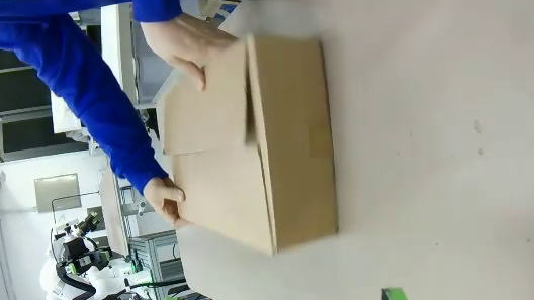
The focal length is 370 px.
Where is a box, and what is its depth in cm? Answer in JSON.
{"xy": [248, 139], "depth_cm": 42.7}
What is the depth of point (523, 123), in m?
0.244
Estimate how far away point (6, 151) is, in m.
4.310
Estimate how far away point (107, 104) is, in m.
0.647
